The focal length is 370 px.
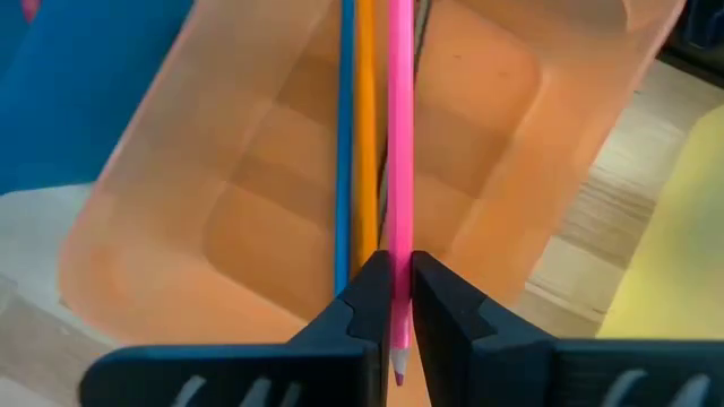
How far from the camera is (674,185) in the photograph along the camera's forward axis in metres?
0.174

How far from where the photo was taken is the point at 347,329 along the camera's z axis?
2.45 inches

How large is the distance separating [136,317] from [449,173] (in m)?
0.170

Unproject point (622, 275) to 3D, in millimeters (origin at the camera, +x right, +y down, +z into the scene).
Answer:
(123, 34, 176)

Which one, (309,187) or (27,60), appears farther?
(309,187)

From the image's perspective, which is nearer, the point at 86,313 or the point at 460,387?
the point at 460,387

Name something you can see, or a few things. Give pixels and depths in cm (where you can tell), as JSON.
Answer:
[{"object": "blue stick", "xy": [343, 147], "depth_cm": 17.2}, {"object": "orange stick", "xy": [364, 135]}, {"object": "pink pencil", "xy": [401, 135], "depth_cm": 9.9}]

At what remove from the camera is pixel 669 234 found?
174 millimetres

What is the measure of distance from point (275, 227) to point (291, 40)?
0.091m

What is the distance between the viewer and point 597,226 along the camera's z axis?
17.6 centimetres

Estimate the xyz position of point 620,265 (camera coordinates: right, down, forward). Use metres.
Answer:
(0.122, 0.029, 0.176)

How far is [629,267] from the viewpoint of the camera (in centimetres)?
17.6

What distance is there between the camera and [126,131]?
18.0 cm

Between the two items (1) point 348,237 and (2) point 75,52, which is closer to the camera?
(2) point 75,52

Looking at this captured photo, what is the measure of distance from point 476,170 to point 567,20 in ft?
0.274

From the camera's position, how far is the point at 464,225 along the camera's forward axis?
178mm

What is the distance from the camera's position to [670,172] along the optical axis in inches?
6.87

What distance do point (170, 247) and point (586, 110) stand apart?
21.4cm
